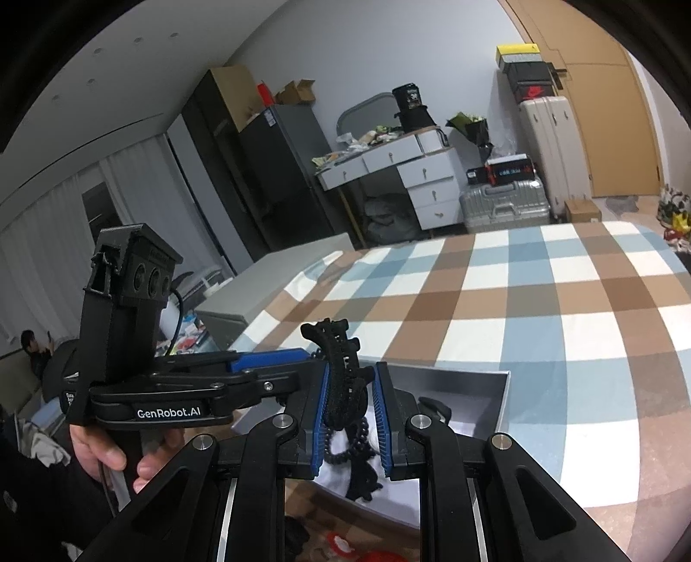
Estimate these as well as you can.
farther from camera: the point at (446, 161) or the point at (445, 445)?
the point at (446, 161)

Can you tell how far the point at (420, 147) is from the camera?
136.2cm

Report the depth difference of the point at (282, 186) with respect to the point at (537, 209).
97.4cm

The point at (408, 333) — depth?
30.4cm

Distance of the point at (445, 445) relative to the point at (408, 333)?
24.2cm

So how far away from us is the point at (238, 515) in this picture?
4.0cm

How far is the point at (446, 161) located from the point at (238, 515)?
167.4cm

